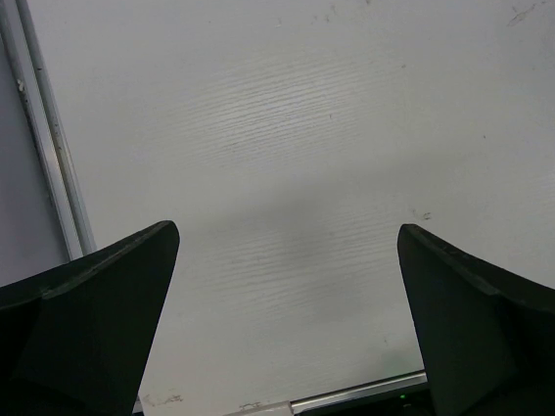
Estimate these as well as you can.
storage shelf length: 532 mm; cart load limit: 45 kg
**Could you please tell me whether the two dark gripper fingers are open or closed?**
The gripper fingers are open, with a wide gap between them.

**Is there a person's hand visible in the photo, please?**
No, there isn't.

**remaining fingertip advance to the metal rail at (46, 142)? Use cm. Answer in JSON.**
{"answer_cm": 15.5}

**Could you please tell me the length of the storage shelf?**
532 mm

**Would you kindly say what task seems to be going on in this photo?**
No clear task can be made out, as the gripper is just facing a mostly bare, pale surface.

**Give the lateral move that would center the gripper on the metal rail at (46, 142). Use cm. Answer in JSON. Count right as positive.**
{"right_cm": -21.6}

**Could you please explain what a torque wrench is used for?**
A torque wrench is used to tighten a bolt or nut to a specific torque.

